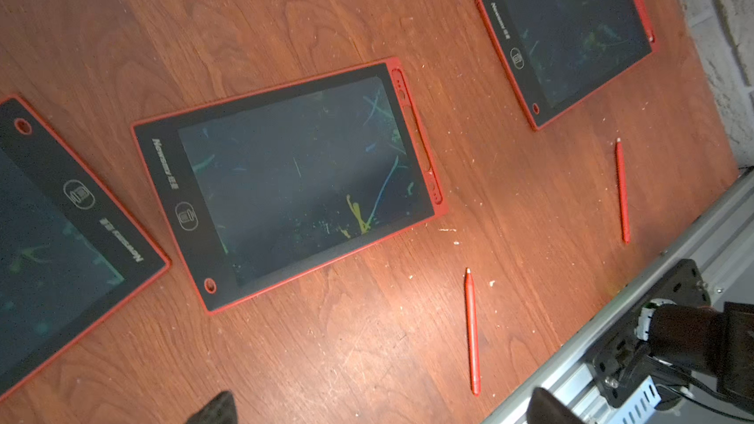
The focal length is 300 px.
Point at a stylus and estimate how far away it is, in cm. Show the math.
Location: (471, 332)
Edges: (468, 268), (476, 396)
Apparent span = sqrt((476 - 468)^2 + (396 - 268)^2) = 128 px
Actual span: about 11.9 cm
Distance = focal length * actual span / apparent span = 300 * 11.9 / 128 = 27.9 cm
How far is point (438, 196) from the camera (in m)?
0.287
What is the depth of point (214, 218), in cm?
23.3
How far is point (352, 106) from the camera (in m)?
0.263
